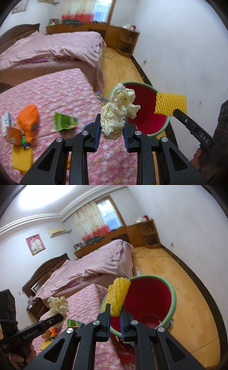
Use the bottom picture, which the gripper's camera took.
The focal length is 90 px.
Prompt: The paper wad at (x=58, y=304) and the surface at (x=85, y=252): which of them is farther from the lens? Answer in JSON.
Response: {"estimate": "surface at (x=85, y=252)"}

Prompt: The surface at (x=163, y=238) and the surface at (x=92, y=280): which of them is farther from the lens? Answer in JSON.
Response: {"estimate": "surface at (x=163, y=238)"}

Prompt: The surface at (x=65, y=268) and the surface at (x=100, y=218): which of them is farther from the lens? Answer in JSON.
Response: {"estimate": "surface at (x=100, y=218)"}

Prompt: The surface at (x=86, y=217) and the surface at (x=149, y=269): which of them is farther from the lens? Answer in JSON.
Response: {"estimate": "surface at (x=86, y=217)"}

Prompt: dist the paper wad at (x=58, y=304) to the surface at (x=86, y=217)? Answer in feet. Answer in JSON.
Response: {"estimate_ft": 12.3}

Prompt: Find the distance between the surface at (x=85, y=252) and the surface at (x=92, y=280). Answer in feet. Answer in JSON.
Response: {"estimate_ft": 9.2}

